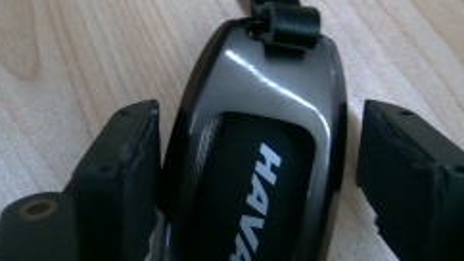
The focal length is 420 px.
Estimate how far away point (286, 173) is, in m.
0.08
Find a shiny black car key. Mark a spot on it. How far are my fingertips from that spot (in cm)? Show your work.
Where the fingertips would meet: at (258, 131), depth ≈ 11.2 cm
Shiny black car key: at (255, 152), depth ≈ 8.1 cm
Ahead = object depth - fingertip depth = 8.1 - 11.2 = -3.1 cm
Right of the fingertips ≈ -0.3 cm
Down from the fingertips ≈ 0.2 cm
Total distance = √(ahead² + right² + down²) = √((-3.1)² + (-0.3)² + 0.2²) = 3.1 cm
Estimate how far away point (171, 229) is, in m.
0.08
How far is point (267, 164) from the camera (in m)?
0.08
